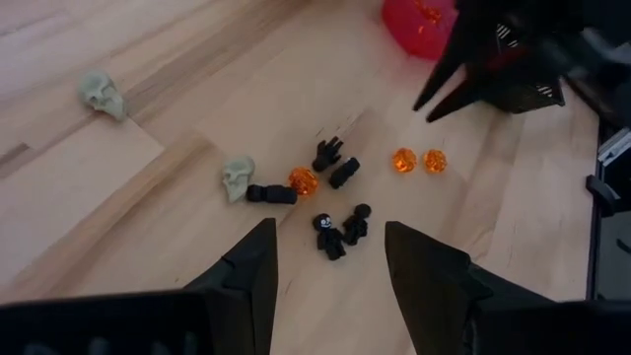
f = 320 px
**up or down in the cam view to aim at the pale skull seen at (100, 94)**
The answer is up.

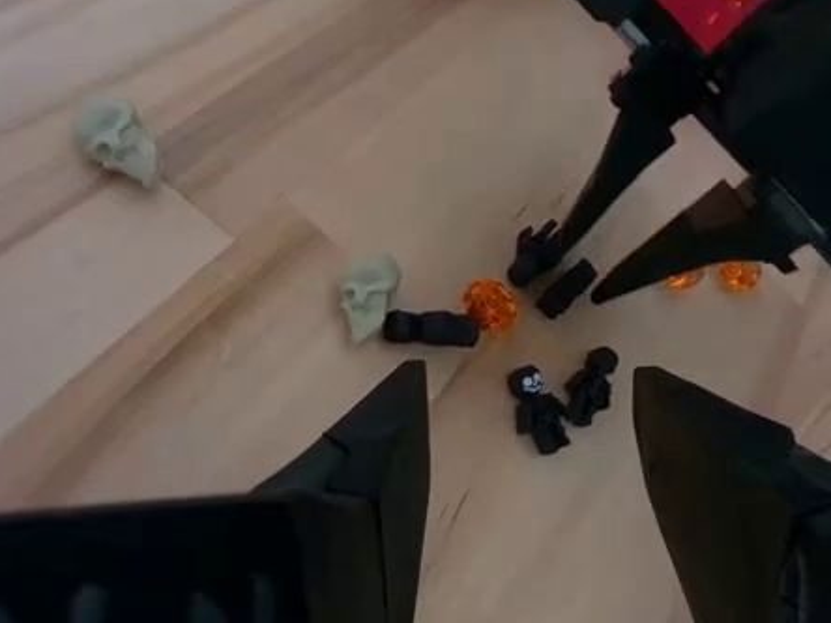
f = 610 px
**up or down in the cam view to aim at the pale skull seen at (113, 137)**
The answer is up.

